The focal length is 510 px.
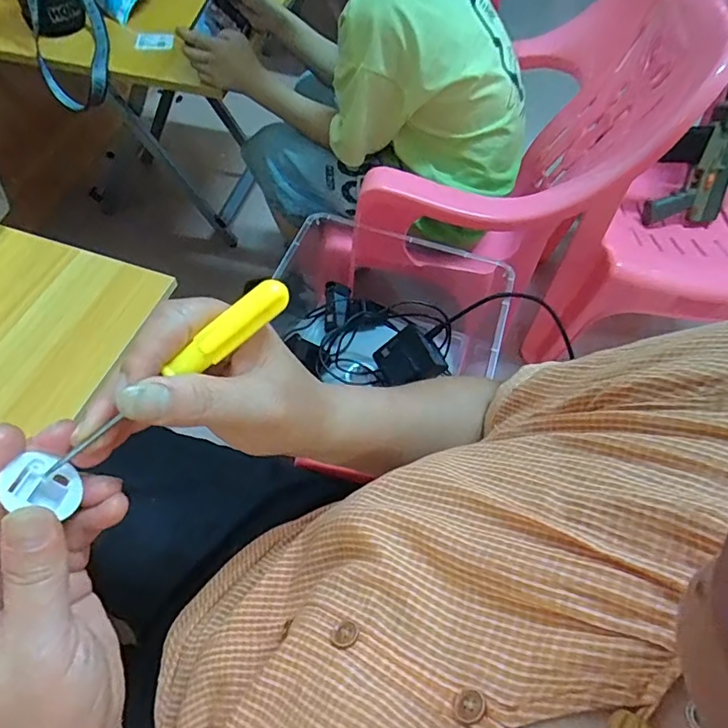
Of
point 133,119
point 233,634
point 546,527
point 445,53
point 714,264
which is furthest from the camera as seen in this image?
point 133,119

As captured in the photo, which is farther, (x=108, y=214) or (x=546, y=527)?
(x=108, y=214)

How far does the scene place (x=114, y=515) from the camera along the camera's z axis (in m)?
0.23

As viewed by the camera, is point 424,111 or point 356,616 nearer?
point 356,616

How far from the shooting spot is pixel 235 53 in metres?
0.79

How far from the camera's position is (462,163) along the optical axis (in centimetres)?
77.5

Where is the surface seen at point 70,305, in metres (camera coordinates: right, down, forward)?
(-0.290, -0.058, 0.506)

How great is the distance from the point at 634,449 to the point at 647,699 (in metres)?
0.10

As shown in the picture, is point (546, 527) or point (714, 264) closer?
point (546, 527)

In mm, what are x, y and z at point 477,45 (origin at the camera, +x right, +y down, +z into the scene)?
(161, -455, 729)

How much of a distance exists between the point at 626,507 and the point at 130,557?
40.9 cm

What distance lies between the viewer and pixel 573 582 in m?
0.20

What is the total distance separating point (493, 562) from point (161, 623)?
353 mm

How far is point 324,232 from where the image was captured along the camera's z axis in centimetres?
84.6

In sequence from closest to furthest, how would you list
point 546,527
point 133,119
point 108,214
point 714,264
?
point 546,527
point 714,264
point 133,119
point 108,214

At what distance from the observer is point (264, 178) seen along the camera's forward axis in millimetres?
890

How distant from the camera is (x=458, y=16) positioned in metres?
0.72

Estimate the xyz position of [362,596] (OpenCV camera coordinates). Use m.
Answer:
(-0.001, 0.114, 0.249)

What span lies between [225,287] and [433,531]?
3.755 ft

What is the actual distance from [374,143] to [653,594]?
79.9cm

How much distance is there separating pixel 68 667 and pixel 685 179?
118.9cm

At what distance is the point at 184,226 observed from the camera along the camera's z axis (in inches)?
56.60

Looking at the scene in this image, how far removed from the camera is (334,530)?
28.7 cm
